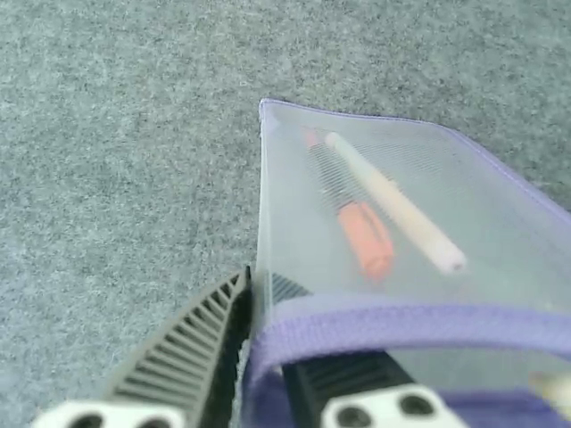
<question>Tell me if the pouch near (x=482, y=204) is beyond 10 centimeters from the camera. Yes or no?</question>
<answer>yes</answer>
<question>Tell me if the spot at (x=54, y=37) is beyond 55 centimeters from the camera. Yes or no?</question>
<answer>no</answer>
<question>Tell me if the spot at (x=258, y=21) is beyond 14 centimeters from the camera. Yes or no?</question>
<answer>yes</answer>
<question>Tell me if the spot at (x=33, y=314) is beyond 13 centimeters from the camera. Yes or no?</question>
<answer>yes</answer>
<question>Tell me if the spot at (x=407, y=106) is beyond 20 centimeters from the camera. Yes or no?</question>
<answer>yes</answer>
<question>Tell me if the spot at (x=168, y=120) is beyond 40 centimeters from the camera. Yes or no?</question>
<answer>no</answer>
